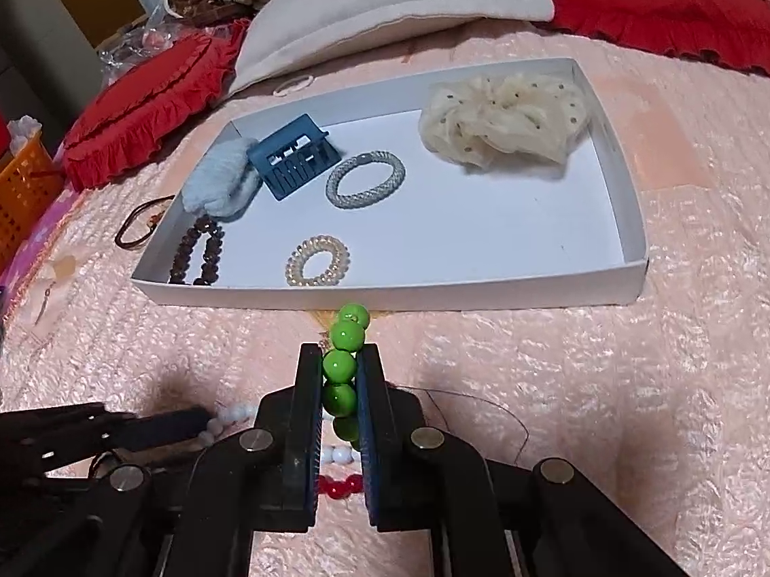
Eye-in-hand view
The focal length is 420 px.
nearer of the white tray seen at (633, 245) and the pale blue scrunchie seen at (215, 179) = white tray
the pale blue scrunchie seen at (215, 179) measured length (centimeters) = 8
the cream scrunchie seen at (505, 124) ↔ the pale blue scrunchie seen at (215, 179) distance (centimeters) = 23
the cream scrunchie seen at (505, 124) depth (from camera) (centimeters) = 23
